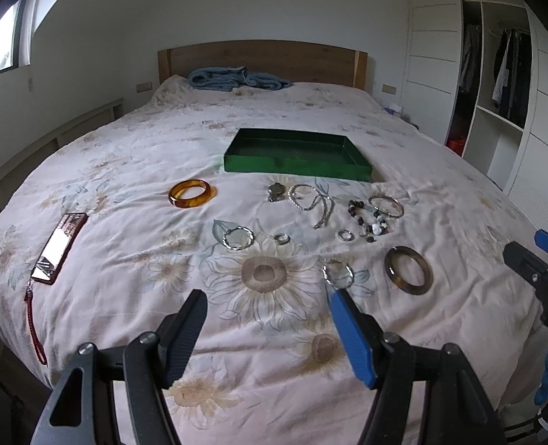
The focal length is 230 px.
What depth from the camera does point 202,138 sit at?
614mm

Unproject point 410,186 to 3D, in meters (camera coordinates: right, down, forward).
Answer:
(0.306, -0.084, 0.444)

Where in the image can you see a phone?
(59, 249)

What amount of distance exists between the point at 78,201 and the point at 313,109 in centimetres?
107.3

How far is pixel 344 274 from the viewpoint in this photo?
257 millimetres

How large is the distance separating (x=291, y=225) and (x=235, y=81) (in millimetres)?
1534

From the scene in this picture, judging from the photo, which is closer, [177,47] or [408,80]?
[177,47]

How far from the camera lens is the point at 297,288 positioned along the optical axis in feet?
0.78

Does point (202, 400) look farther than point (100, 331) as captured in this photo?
No

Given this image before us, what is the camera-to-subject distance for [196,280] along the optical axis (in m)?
0.25

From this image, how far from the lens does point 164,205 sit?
349 millimetres

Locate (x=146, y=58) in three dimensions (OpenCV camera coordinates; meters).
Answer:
(-1.150, -1.524, 1.446)

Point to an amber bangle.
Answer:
(192,199)

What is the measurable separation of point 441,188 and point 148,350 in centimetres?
62.2

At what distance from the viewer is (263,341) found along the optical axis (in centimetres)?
19.3

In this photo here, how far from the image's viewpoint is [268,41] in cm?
149.6

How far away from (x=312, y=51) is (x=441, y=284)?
205.1 centimetres

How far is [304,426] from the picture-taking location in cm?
13.1

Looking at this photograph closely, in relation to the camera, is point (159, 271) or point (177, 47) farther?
point (177, 47)
